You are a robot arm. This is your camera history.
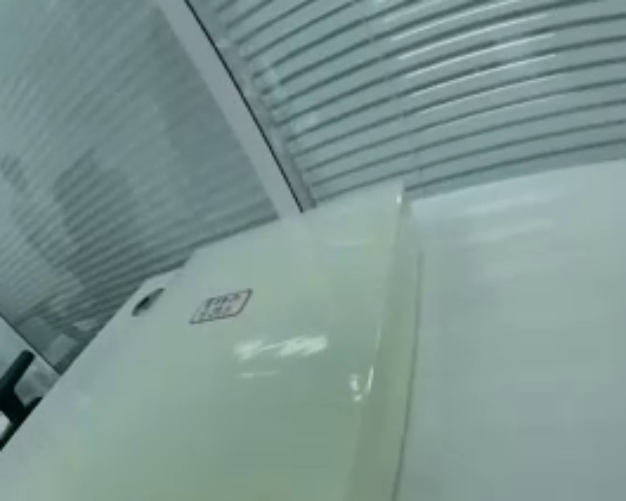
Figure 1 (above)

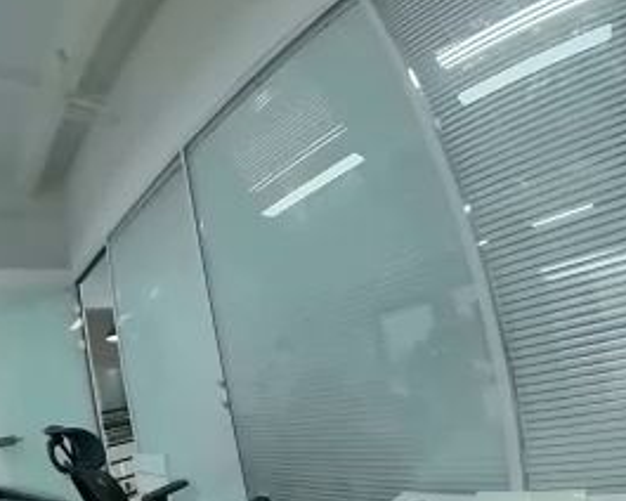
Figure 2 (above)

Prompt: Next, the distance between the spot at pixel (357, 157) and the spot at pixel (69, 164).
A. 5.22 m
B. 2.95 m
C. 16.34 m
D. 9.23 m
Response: B

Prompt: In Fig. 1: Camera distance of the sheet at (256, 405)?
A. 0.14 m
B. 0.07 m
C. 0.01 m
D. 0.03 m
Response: A

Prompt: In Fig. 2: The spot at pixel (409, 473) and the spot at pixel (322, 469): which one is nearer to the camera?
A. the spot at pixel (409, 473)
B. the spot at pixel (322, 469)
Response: A

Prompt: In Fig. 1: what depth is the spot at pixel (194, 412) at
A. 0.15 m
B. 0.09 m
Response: A

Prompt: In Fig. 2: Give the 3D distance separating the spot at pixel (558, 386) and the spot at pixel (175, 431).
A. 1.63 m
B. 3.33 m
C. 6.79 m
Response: A

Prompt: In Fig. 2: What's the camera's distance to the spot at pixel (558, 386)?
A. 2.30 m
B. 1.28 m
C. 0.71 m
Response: C

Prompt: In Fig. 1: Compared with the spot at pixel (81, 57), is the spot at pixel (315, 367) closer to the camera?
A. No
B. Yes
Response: B

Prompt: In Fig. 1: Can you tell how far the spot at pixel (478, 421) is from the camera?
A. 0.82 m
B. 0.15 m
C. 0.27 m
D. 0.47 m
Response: B

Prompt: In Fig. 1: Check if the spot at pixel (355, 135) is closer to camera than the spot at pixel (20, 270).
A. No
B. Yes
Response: B

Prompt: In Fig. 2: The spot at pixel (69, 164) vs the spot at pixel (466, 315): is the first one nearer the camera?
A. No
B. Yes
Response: A

